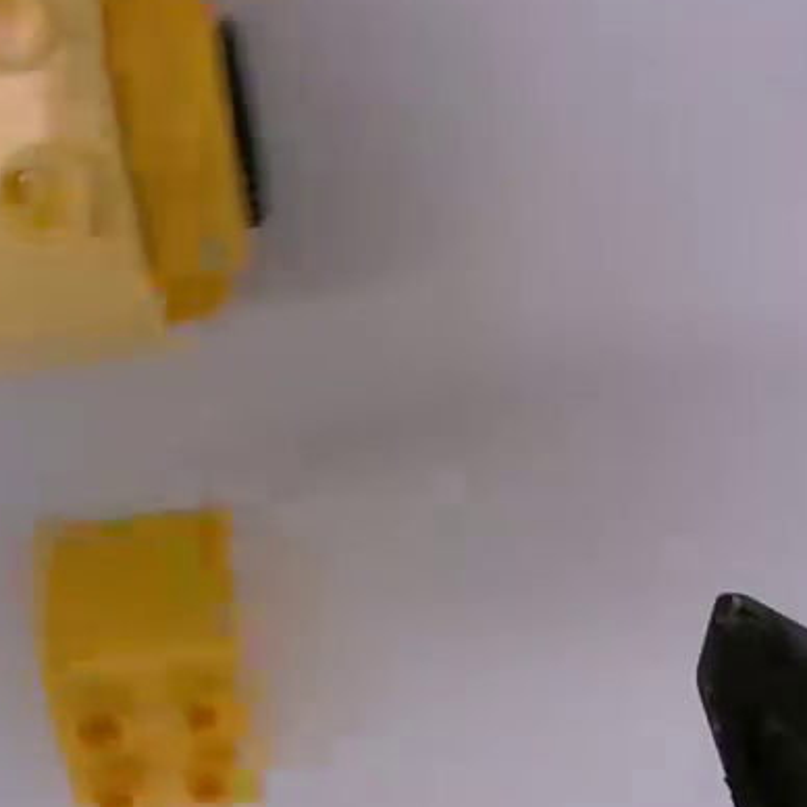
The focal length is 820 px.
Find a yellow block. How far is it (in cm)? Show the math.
Pixel: (140, 670)
Edges: (40, 680), (242, 657)
Size in pixels = sqrt((242 - 40)**2 + (680 - 657)**2) = 203 px
Physical size ~ 2.9 cm
Distance = focal length * physical size / size in pixels = 820 * 2.9 / 203 = 11.7 cm
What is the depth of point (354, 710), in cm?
15.4
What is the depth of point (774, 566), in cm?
15.0
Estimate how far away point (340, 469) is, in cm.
13.2
